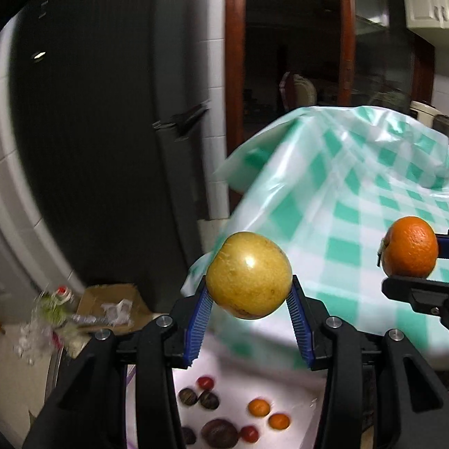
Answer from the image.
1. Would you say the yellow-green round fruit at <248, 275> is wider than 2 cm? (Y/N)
Y
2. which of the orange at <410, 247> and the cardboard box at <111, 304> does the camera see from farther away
The cardboard box
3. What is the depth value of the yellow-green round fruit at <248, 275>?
About 9.3 cm
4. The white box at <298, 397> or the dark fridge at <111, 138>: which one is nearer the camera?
The white box
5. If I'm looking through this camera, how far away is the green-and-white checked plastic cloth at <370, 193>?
About 45.8 cm
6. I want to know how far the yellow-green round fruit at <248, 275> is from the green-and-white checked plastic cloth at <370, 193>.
About 48.3 cm
